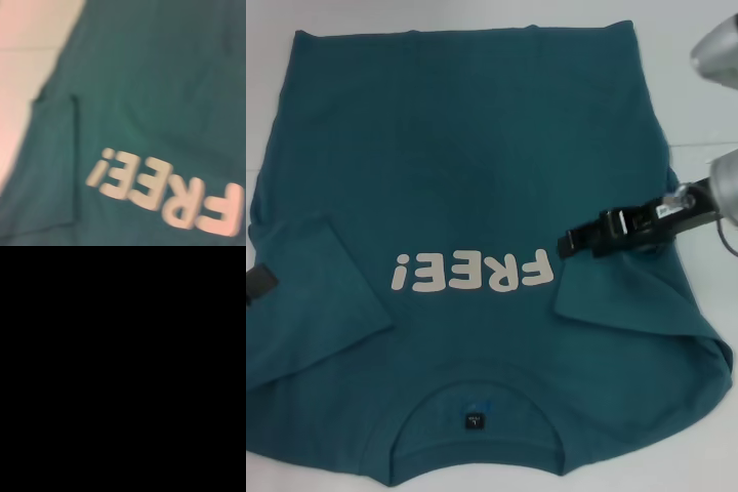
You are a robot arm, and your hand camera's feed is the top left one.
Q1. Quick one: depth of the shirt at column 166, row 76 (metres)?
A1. 0.382 metres

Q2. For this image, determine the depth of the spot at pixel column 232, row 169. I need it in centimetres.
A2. 28.9 centimetres

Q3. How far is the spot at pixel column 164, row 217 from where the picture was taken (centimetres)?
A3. 30.1 centimetres

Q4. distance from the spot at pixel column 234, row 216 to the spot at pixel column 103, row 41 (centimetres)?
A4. 31.8 centimetres

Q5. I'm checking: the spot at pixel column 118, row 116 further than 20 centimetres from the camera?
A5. Yes

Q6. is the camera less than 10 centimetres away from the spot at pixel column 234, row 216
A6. No

